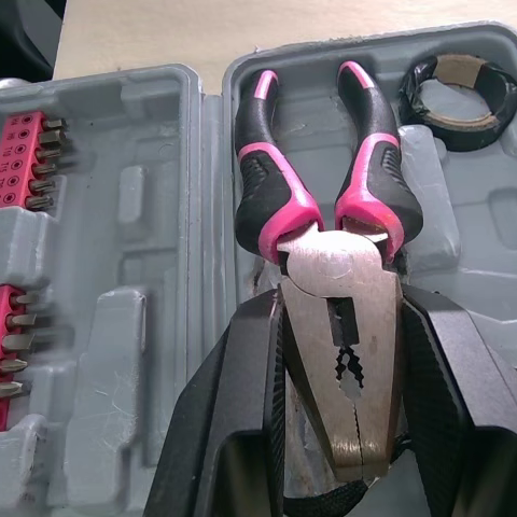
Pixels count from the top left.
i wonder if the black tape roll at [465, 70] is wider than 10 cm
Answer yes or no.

no

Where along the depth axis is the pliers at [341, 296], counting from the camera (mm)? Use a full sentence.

Along the camera's viewing axis, the pliers at [341, 296] is 88 mm out.

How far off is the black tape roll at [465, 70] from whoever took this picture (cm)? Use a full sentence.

From the lens, the black tape roll at [465, 70] is about 17 cm away.

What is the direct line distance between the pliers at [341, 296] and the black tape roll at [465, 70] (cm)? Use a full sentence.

A straight line from the pliers at [341, 296] to the black tape roll at [465, 70] would be 14 cm long.

